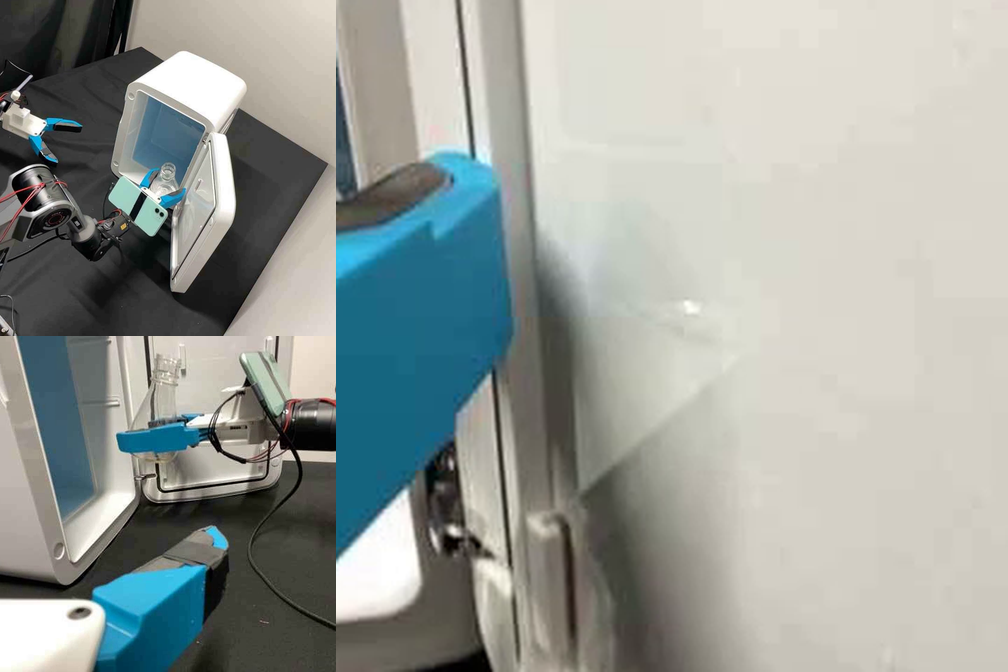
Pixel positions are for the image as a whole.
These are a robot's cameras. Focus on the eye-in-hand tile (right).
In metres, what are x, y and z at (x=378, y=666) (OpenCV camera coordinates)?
(-0.080, 0.089, 0.279)

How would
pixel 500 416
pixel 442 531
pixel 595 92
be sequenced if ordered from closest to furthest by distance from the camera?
pixel 595 92, pixel 500 416, pixel 442 531

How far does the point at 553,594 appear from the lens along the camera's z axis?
0.720 feet

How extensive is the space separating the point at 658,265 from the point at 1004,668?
7.6cm

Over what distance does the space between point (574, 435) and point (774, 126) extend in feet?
0.29

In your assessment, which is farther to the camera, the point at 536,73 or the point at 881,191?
the point at 536,73

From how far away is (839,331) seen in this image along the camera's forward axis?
130 millimetres

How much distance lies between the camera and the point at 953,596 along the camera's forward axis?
0.12m

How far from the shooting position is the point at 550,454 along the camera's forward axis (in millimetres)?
213

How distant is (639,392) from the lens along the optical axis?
0.18 m

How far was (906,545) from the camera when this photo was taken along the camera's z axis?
5.13 inches

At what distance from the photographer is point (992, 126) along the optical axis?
105 mm

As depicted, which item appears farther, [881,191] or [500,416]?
[500,416]

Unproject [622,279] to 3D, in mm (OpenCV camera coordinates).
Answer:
(-8, -9, 171)

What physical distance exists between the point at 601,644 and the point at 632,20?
0.13 m

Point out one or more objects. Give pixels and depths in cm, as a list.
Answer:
- open door (999, 419): 11.3 cm

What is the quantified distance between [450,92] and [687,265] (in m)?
0.07

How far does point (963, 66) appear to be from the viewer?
10.6cm
